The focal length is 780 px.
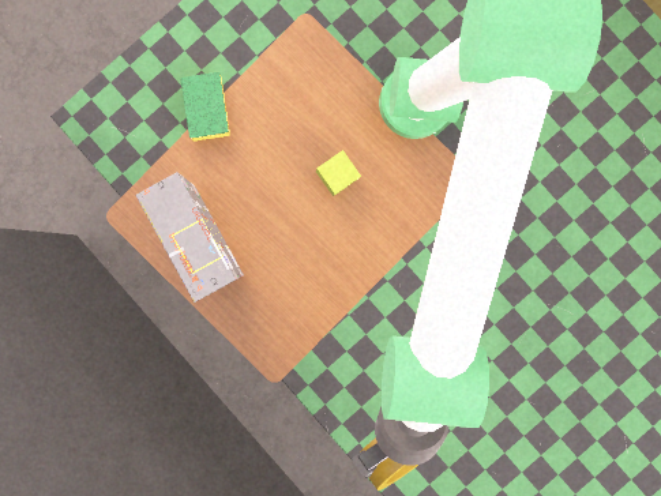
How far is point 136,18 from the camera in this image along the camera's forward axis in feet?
6.904

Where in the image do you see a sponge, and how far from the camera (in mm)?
(205,106), 1158 mm

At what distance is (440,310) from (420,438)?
23.6 centimetres

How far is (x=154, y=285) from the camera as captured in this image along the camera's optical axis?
2.102 m

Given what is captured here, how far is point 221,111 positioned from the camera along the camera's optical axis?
3.804 feet

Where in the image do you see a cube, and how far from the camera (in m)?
(338, 173), 1.160 m

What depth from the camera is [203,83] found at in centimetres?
115.8

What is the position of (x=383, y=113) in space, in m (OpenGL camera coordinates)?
(0.079, 0.202, -1.185)

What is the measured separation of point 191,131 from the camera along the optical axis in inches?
45.52

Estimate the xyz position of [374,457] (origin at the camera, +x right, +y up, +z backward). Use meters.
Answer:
(0.052, -0.253, -0.951)

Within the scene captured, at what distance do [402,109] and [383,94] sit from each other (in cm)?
9.7

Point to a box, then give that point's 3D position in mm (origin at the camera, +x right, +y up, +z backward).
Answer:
(190,236), at (-178, 15, -982)

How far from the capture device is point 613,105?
1.236 meters

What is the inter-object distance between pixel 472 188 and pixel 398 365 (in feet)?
0.621

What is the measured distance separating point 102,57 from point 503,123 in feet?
5.525

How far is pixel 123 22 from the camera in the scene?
6.896 feet

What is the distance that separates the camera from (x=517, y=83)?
641mm
